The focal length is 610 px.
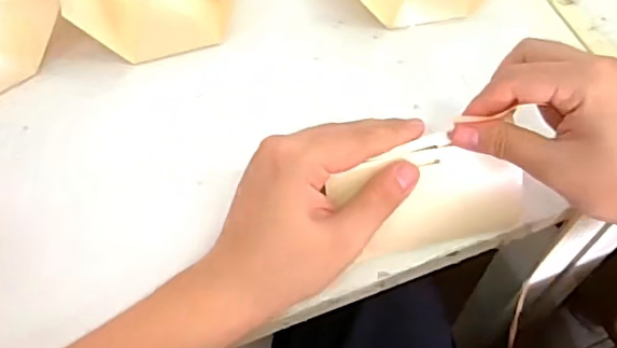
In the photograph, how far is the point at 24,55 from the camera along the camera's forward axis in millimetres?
488

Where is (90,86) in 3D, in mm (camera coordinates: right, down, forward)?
(-169, -70, 486)

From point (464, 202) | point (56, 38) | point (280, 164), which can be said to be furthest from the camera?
point (56, 38)

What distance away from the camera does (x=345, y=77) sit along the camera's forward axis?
1.608 feet

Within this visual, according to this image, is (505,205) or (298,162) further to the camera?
(505,205)

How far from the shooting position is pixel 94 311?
1.364 ft

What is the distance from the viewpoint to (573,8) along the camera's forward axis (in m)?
0.513

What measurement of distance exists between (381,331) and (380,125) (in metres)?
0.233

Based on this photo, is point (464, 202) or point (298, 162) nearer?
point (298, 162)

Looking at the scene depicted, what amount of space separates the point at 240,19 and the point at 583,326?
907 mm

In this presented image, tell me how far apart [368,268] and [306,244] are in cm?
7.9

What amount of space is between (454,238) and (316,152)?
0.122 metres

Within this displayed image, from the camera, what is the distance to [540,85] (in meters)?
0.341

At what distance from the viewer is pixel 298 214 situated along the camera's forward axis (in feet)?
1.116

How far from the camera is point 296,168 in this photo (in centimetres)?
34.2

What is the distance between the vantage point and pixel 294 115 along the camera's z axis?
0.474 meters

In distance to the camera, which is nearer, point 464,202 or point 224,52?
point 464,202

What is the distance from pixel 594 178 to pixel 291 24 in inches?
11.27

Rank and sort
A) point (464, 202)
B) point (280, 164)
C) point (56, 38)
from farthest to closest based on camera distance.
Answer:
point (56, 38) → point (464, 202) → point (280, 164)

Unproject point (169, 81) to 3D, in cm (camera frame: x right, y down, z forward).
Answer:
(-10.8, -7.5, 48.6)

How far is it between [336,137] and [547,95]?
0.124m

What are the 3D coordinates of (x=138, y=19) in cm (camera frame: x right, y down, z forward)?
(-13.3, -12.3, 48.2)

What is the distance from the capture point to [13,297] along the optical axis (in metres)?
0.421
